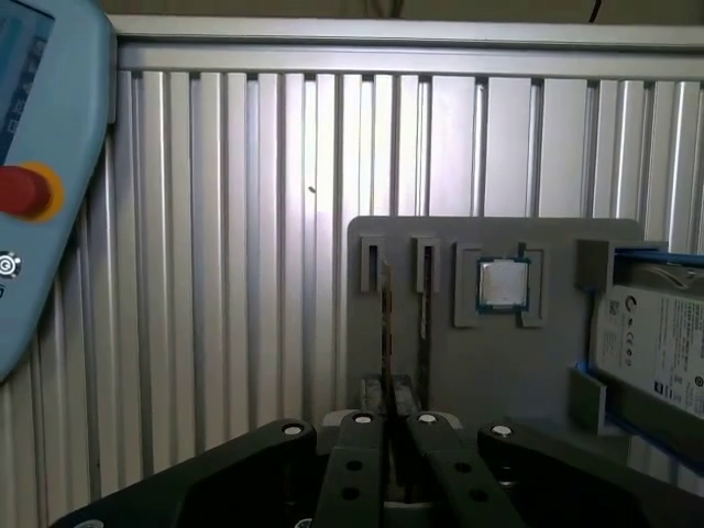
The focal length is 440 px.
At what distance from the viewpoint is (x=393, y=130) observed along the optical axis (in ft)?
0.987

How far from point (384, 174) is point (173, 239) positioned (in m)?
0.155

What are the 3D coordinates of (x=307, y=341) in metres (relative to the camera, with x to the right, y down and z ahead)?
(-0.033, 0.052, 0.314)

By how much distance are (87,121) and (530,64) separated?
0.292 metres

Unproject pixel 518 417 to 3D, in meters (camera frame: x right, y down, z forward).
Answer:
(0.120, 0.107, 0.312)

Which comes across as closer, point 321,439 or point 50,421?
point 321,439

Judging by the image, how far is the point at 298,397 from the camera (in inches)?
12.45

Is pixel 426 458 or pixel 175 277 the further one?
pixel 175 277

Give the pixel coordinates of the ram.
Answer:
(386, 331)

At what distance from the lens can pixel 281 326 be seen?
312 millimetres

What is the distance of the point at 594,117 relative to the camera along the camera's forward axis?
0.993 ft

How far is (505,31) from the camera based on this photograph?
293mm

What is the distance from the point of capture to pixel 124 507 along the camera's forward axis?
0.258 ft

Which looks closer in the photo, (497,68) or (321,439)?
(321,439)

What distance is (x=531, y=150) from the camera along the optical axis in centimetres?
30.3

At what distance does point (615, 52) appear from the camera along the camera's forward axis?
0.298 metres

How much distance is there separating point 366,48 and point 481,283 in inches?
7.02

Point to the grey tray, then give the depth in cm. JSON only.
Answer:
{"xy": [440, 362], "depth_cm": 30.7}

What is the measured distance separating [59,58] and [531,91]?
12.04 inches
